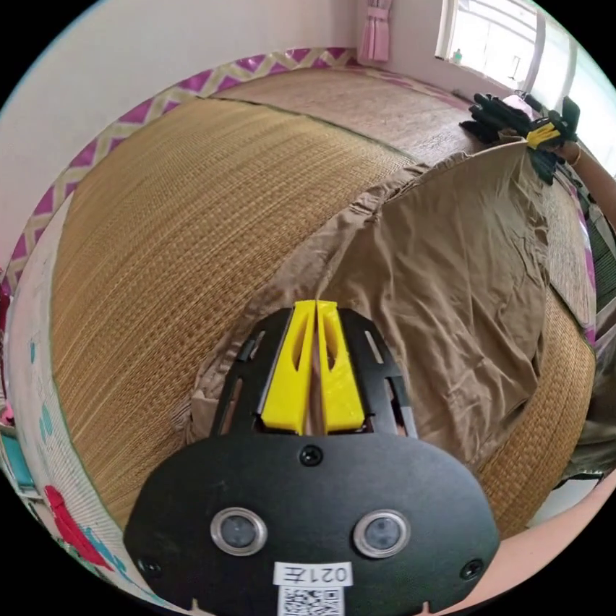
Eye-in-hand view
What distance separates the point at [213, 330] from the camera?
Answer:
0.290 meters
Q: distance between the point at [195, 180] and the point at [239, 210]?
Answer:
0.221 meters
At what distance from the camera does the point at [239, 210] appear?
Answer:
0.374 meters
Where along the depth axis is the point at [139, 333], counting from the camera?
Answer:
0.297 meters
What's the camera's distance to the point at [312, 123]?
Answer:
0.515 meters
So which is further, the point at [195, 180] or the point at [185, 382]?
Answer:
The point at [195, 180]
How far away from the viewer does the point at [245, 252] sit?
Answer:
0.333 meters
